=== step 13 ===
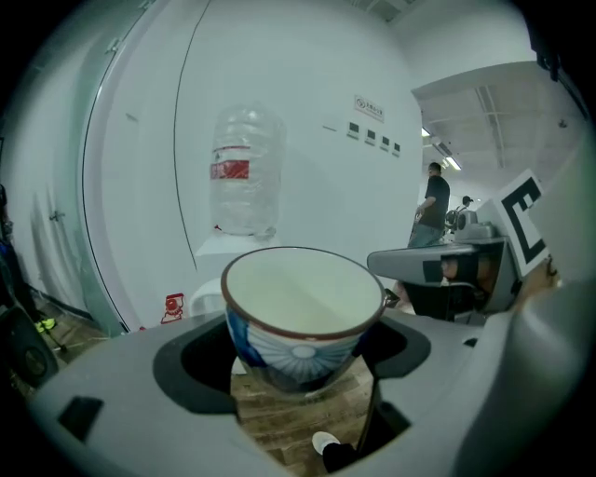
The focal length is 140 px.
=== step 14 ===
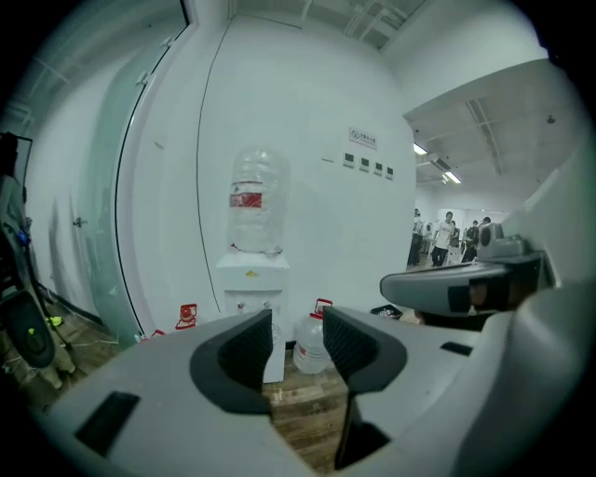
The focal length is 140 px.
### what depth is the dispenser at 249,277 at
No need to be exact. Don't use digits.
fifty-two centimetres

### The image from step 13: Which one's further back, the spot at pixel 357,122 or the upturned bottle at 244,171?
the spot at pixel 357,122

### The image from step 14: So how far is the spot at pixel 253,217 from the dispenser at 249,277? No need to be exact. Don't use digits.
twenty-four centimetres

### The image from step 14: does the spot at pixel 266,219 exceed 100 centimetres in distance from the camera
nope

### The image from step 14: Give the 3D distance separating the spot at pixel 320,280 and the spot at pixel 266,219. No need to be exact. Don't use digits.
sixty-one centimetres

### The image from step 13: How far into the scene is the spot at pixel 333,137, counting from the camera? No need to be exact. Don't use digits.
sixty-six centimetres

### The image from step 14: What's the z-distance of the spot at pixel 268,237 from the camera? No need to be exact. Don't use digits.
fifty-seven centimetres

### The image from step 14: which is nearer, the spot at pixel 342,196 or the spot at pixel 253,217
the spot at pixel 253,217

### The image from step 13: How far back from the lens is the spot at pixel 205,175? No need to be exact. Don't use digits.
fifty-three centimetres

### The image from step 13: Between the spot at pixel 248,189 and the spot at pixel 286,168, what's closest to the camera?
the spot at pixel 248,189

